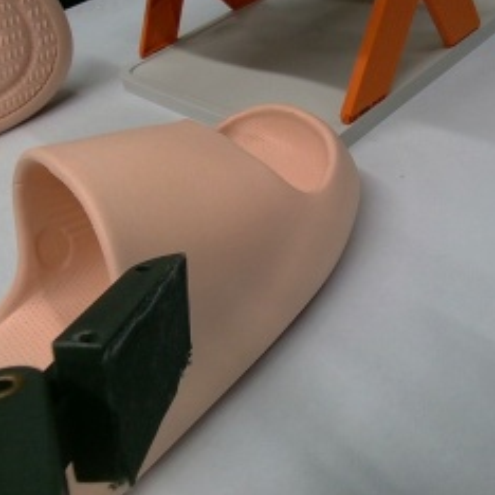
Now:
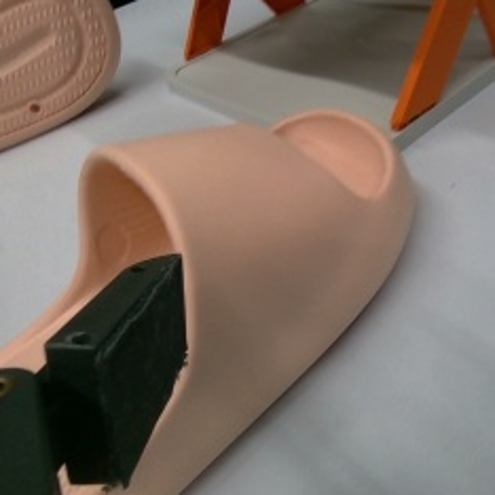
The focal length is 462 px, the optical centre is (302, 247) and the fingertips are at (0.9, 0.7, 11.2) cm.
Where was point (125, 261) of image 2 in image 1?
[69, 264]
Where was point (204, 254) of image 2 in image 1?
[132, 255]
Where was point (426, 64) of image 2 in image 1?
[372, 56]
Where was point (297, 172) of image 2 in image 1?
[236, 169]
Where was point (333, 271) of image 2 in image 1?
[272, 267]
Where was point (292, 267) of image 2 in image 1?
[229, 264]
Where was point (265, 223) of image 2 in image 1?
[199, 221]
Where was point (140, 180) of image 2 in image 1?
[68, 182]
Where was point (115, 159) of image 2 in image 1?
[43, 161]
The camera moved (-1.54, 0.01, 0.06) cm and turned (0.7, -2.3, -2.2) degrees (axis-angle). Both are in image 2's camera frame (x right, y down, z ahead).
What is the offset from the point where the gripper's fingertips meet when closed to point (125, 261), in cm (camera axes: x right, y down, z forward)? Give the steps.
In image 1: (69, 264)
Lens distortion: small
With the camera's turn undone = (69, 264) rotated by (-0.7, 2.3, 2.2) degrees = (91, 261)
Shift in x = 91 - 125 = -34 px
Pixels from centre = 91 - 302 = -211 px
Depth = (focal length * move right - pixels from centre * move ahead) / shift = (462 * (-1.54) - (-211) * 0.06) / (-34) = (-711.48 - (-12.66)) / (-34) = -698.82 / (-34) = 20.6 cm
Right of the camera = (x - centre x) * depth / focal length = (125 - 302) * 20.6 / 462 = -7.9 cm
Down from the camera = (y - centre y) * depth / focal length = (261 - 247) * 20.6 / 462 = 0.6 cm
Offset = (right, down, depth) - fingertips = (-7.9, 0.6, 20.6) - (0.9, 0.7, 11.2) = (-8.8, -0.1, 9.4) cm
If I closed now, would that point be between the fingertips? no
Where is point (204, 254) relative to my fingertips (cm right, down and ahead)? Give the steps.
In image 1: (132, 255)
Lens distortion: small
With the camera's turn undone = (132, 255) rotated by (-0.7, 2.3, 2.2) degrees = (152, 254)
Shift in x = 152 - 204 = -52 px
Pixels from centre = 152 - 302 = -150 px
Depth = (focal length * move right - pixels from centre * move ahead) / shift = (462 * (-1.54) - (-150) * 0.06) / (-52) = (-711.48 - (-9)) / (-52) = -702.48 / (-52) = 13.5 cm
Right of the camera = (x - centre x) * depth / focal length = (204 - 302) * 13.5 / 462 = -2.9 cm
Down from the camera = (y - centre y) * depth / focal length = (254 - 247) * 13.5 / 462 = 0.2 cm
Offset = (right, down, depth) - fingertips = (-2.9, 0.2, 13.5) - (0.9, 0.7, 11.2) = (-3.8, -0.5, 2.3) cm
If I closed now, would that point be between the fingertips? no
